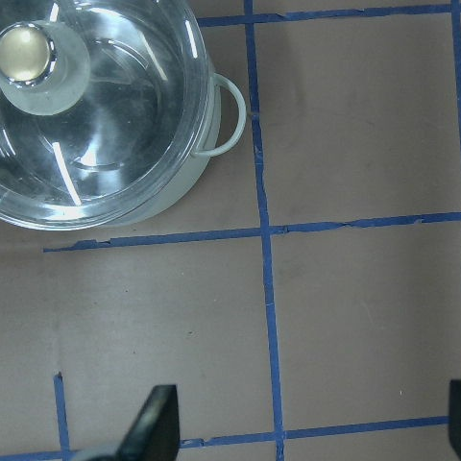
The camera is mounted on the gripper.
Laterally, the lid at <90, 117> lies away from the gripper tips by 199 mm left.
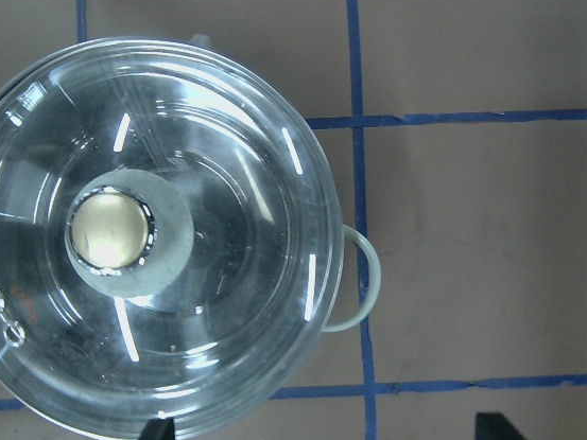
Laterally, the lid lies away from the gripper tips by 80 mm left.
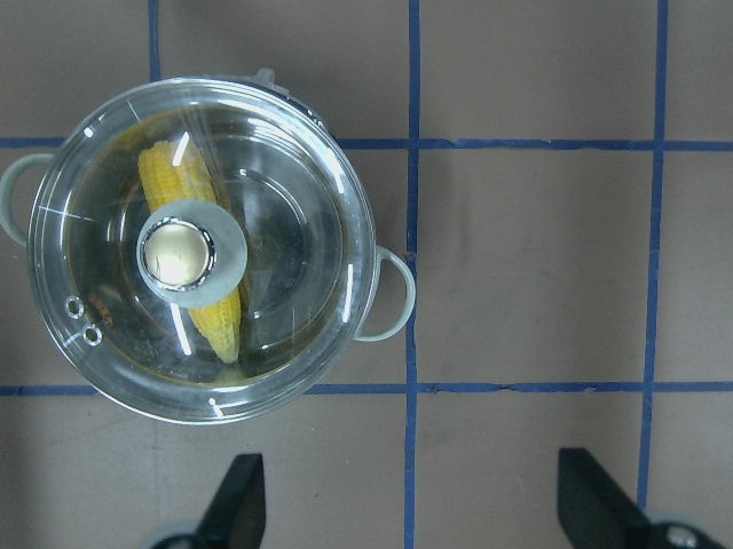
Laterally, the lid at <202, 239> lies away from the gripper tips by 110 mm left.
